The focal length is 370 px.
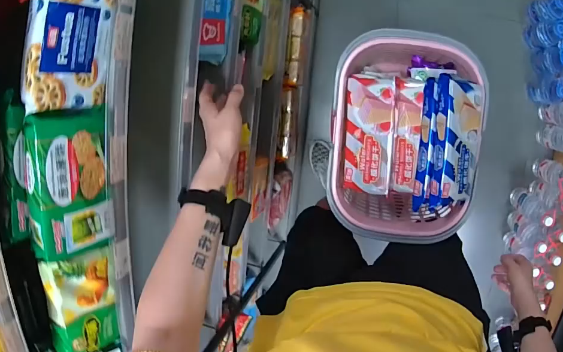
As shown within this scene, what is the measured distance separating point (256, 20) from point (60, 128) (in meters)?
0.608

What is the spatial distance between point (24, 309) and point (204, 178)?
0.388 m

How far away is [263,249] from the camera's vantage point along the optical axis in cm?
124.5

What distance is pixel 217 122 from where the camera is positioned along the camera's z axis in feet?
1.754

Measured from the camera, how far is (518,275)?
57.6 centimetres

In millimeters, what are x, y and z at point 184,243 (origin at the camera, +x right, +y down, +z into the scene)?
(-122, 84, 448)

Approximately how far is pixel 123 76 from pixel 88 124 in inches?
2.81

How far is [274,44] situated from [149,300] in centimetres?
81.0

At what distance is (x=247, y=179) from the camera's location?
0.939 meters

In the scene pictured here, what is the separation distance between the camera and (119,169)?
0.420m

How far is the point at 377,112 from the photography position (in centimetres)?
68.8

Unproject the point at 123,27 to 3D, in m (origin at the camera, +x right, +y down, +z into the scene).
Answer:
(-0.182, -0.174, 0.376)

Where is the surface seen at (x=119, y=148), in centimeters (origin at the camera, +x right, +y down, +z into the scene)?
(-19.6, -3.4, 41.6)

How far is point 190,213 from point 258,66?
1.731ft

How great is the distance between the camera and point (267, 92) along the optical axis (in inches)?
41.40

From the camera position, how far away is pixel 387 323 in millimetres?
405

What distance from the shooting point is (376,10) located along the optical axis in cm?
159.1
